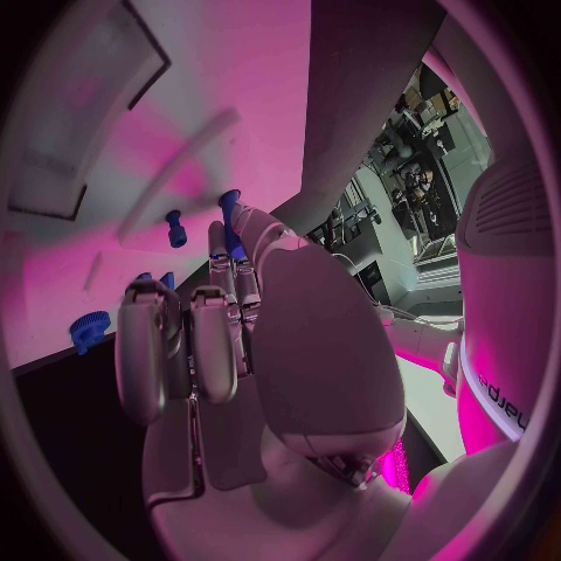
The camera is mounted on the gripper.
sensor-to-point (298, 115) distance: 0.093 m
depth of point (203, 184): 0.097 m
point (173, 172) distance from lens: 0.073 m
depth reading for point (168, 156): 0.066 m
